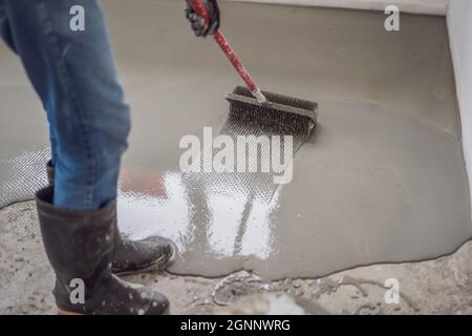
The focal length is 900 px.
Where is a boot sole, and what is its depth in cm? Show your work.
Pixel: (81, 314)
Edges: (58, 313), (169, 312)
Span in the image = √((169 - 58)² + (313 - 312)²) = 111 px
True span ≈ 27.8 cm
Distance = focal length × true span / span in the image = 900 × 27.8 / 111 = 225.4 cm
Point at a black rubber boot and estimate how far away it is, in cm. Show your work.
Pixel: (89, 263)
Edges: (37, 193), (129, 314)
Span in the image = √((129 - 37)² + (314 - 193)²) = 152 px
True span ≈ 36.3 cm
Distance = focal length × true span / span in the image = 900 × 36.3 / 152 = 214.9 cm
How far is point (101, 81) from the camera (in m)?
1.91
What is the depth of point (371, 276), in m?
2.43
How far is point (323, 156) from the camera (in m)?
2.88
